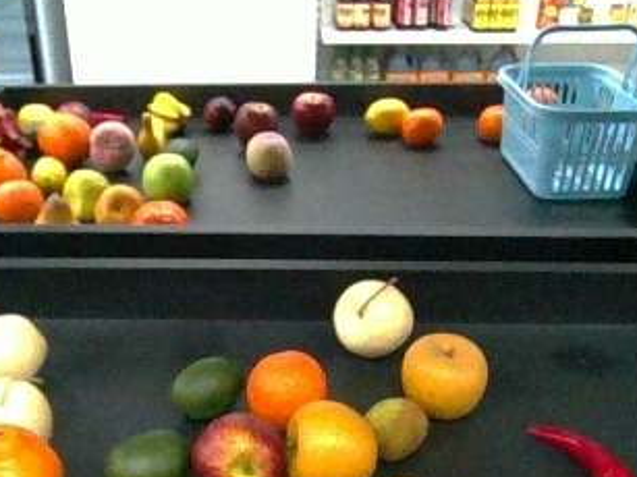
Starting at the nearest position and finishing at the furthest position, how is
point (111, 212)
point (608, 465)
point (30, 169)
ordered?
point (608, 465) < point (111, 212) < point (30, 169)

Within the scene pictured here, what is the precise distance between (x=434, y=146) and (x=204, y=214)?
56.9 centimetres

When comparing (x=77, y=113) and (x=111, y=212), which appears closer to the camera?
(x=111, y=212)

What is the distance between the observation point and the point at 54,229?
114.4 cm

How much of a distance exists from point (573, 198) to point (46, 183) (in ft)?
2.988

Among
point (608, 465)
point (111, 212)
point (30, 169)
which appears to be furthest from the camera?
point (30, 169)

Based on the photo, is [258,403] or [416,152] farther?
[416,152]

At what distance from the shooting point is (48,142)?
1.558 metres

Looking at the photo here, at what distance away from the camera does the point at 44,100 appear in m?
1.906

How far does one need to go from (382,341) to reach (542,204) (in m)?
0.607

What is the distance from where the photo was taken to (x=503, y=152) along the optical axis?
1680mm

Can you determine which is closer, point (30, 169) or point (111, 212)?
point (111, 212)

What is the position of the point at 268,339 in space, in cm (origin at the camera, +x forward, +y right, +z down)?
(98.0, -6.0, 12.1)

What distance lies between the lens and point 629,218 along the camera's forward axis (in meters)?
1.392

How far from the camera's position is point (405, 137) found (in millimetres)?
1735

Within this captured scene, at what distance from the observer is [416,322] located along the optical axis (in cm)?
104.0

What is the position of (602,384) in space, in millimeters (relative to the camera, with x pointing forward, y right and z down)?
(912, 312, 161)

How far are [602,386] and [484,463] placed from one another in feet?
0.688

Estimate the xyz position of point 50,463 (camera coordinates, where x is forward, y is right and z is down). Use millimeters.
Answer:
(671, -227, 190)

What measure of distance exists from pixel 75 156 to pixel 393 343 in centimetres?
86.7

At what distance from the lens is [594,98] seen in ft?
5.448

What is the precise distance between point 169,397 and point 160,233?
338 millimetres

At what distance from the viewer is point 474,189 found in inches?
59.23
